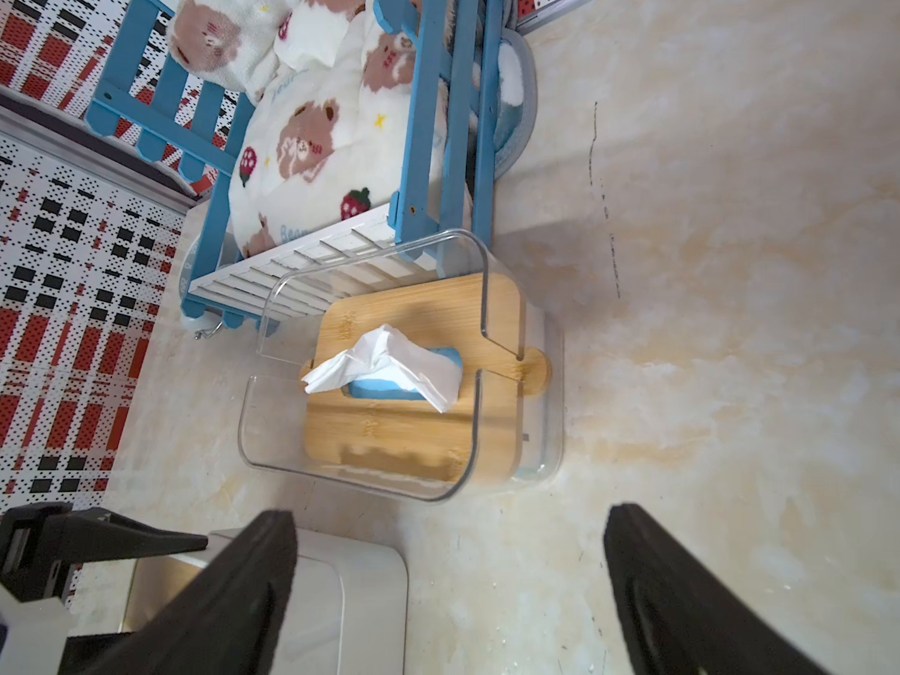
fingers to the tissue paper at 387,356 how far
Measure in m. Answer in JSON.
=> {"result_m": 0.129}
